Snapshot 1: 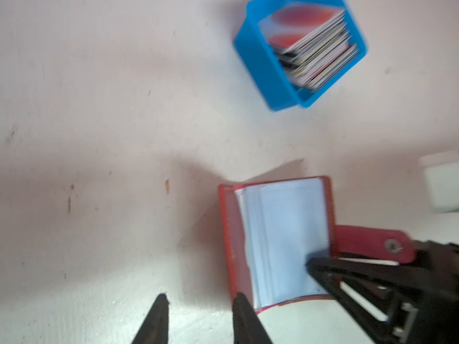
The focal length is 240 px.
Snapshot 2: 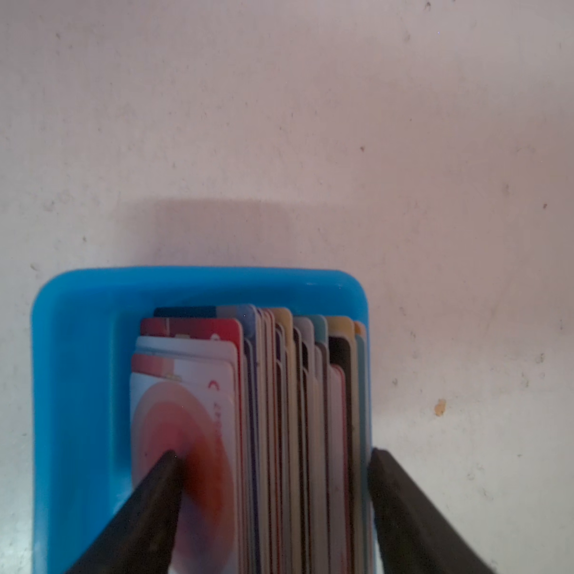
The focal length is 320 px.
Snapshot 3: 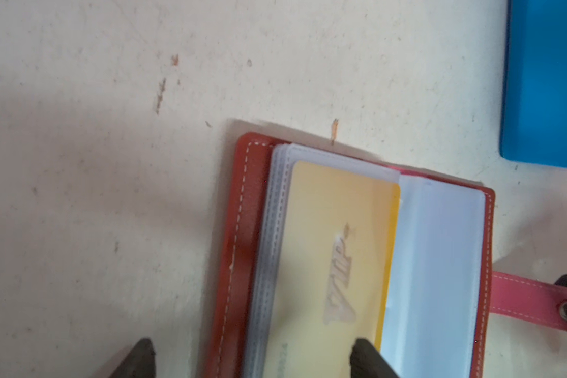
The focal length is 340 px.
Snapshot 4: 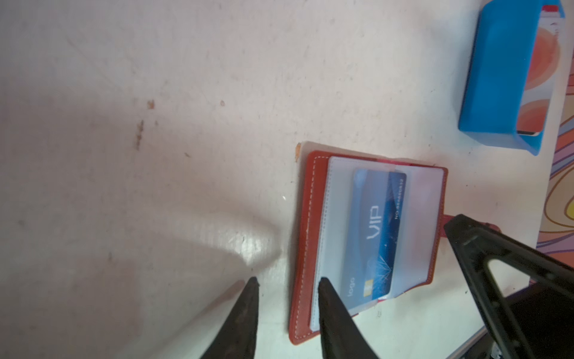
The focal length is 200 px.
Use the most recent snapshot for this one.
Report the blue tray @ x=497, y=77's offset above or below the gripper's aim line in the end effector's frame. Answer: I'd say 8.1 cm up.
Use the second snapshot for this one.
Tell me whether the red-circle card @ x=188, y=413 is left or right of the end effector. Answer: My answer: left.
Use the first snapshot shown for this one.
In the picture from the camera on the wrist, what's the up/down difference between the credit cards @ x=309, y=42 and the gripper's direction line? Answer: Move 8.8 cm up.
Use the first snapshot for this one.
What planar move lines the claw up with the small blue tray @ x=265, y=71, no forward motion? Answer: Shift it 5.9 cm right and 6.5 cm up.
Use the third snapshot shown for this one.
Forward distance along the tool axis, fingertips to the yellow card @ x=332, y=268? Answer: Roughly 3.0 cm.
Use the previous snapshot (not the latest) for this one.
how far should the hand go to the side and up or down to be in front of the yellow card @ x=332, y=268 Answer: 2.9 cm right and 0.5 cm up, then it's aligned.
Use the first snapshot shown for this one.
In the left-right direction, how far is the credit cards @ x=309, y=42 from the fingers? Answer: Estimate: 10.1 cm right.
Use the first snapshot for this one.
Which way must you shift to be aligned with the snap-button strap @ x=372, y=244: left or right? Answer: The answer is right.
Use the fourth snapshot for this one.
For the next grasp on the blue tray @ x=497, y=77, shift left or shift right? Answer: Right, as far as I can tell.
